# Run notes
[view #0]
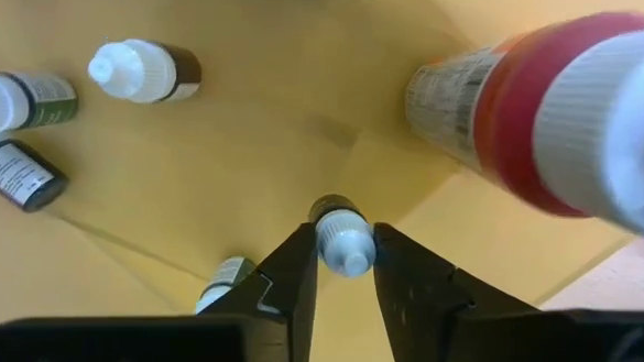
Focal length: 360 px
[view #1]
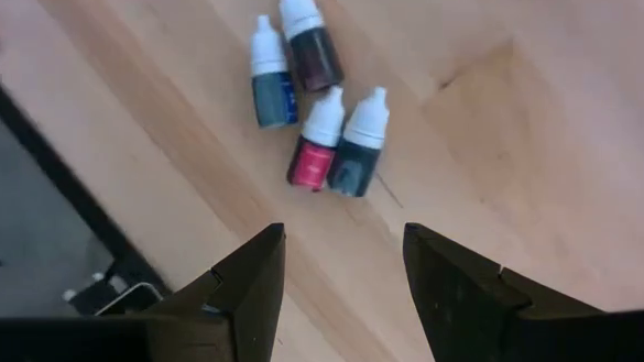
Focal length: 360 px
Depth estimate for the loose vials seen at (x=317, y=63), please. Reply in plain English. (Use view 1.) Approximately 150 millimeters.
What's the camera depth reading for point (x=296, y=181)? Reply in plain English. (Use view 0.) Maybe 146 millimeters.
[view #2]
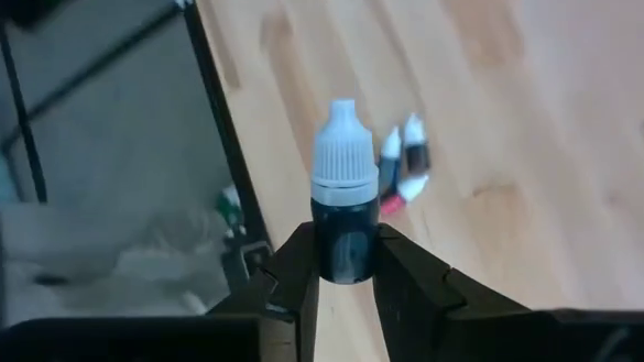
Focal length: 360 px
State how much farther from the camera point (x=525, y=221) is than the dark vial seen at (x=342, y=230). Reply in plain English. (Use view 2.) That's about 193 millimeters.
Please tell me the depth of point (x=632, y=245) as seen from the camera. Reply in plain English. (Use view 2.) Looks like 257 millimeters.
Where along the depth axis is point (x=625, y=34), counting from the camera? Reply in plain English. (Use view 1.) That's 133 millimeters.
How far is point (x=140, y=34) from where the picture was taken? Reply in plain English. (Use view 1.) Maybe 186 millimeters.
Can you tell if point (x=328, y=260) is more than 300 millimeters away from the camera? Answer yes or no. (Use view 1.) No
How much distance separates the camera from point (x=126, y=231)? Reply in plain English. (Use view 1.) Its depth is about 224 millimeters.
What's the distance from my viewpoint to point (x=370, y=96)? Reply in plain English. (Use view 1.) It's about 156 millimeters away.
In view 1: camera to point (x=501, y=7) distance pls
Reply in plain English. It's 141 millimeters away.
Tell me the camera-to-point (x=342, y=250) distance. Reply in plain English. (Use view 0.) It's roughly 97 millimeters from the lens.
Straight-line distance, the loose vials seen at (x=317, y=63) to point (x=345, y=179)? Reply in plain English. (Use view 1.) Around 51 millimeters, point to point.
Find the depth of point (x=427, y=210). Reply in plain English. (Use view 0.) 147 millimeters, roughly.
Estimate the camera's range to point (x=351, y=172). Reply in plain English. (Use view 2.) I'd say 85 millimeters.
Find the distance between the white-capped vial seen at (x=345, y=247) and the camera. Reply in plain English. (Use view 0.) 98 millimeters or so.
